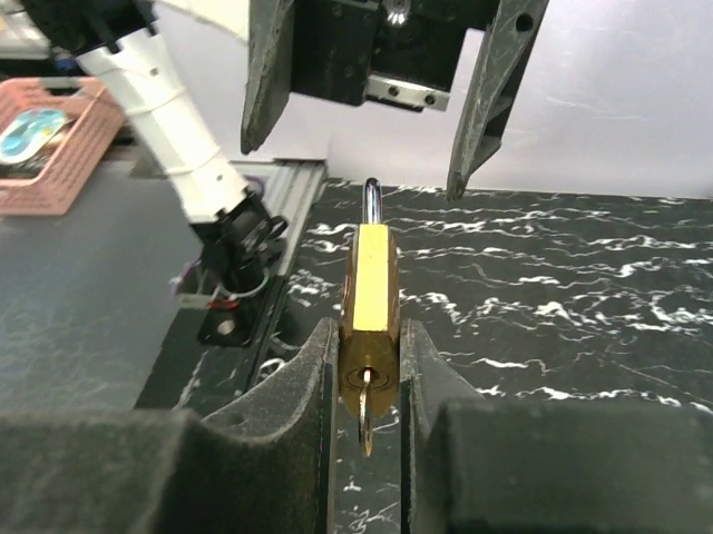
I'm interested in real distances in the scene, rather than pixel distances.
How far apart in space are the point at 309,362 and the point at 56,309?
70.4 centimetres

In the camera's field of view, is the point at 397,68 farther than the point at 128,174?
No

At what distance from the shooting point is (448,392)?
8.7cm

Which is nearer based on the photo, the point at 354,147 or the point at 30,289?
the point at 30,289

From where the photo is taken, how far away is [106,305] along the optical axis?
68.6 cm

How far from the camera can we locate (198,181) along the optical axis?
1.741 ft

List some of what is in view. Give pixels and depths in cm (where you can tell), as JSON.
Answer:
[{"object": "brass padlock", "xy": [370, 278], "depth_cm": 13.0}, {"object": "key", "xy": [363, 423]}]

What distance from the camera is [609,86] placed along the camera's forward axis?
0.691 m

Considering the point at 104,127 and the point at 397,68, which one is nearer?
the point at 397,68

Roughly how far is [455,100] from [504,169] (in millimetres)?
154

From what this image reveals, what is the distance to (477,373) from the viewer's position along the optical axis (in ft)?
1.811

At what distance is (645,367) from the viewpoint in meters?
0.535

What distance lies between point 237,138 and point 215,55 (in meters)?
0.147

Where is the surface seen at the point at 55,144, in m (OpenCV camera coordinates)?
(-0.526, -0.216, 0.894)

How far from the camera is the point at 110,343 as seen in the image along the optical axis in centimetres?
63.6

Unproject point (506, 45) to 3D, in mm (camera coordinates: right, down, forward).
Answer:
(63, -93, 198)

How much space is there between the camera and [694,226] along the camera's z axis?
694 millimetres

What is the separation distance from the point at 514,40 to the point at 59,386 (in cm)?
62.3
